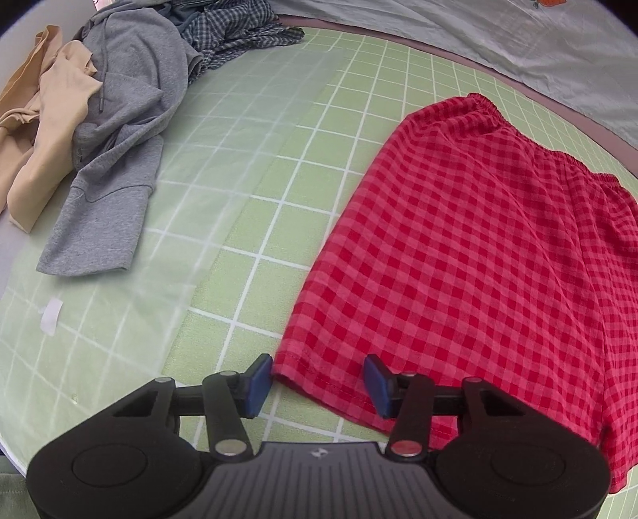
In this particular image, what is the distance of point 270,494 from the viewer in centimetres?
4.6

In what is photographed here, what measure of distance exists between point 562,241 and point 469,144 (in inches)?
5.17

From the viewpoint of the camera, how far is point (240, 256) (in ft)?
0.637

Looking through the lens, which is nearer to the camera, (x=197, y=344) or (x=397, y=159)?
(x=197, y=344)

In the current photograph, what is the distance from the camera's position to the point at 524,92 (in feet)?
1.105

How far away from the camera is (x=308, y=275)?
192 millimetres

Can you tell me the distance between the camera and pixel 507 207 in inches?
8.32

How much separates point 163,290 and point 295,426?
0.400 feet

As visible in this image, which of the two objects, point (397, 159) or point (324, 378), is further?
point (397, 159)

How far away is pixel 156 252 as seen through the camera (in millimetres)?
191

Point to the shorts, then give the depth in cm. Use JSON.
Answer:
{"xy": [478, 247], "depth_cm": 19.7}

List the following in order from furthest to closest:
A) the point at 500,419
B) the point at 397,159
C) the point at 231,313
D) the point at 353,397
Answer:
the point at 397,159 → the point at 231,313 → the point at 353,397 → the point at 500,419

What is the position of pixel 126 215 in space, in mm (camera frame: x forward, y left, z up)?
(191, 150, 58)

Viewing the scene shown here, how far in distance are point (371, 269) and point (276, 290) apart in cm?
6.1

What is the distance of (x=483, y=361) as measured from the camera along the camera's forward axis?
6.28 inches

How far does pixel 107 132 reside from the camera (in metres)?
0.193

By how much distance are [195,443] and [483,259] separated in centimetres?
22.8

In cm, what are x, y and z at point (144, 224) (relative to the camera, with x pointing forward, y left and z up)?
(19.9, 13.5, 5.1)
